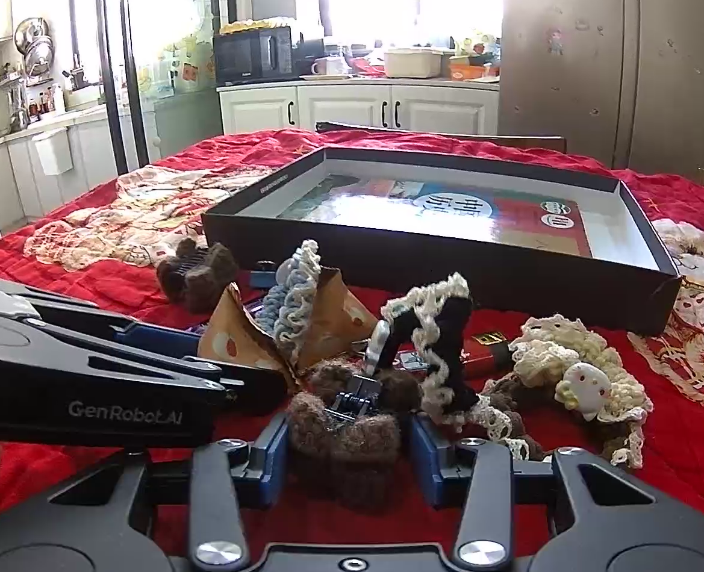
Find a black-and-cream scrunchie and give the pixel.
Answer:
(446,344)

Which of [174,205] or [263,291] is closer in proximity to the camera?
[263,291]

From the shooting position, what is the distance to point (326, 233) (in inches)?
11.00

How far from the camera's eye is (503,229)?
350 mm

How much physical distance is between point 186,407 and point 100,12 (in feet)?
6.57

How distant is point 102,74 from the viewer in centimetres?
152.8

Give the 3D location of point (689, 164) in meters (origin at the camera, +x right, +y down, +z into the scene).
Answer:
(1.082, -0.412, 1.104)

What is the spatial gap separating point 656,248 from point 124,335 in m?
0.32

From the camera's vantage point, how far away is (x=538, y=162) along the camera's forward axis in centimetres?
54.6

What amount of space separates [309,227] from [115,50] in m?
1.87

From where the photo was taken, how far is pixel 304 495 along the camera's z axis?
0.15 metres

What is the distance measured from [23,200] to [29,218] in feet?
0.57

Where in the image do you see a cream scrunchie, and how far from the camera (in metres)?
(578, 373), 0.161 metres

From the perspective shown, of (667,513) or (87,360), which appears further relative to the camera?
(87,360)

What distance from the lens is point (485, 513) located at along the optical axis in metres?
0.07

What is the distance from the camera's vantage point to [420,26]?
197.9cm

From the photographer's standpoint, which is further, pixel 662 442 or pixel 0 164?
pixel 0 164

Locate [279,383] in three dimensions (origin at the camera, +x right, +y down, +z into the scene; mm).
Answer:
(-31, 41, 185)

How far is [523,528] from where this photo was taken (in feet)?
0.41
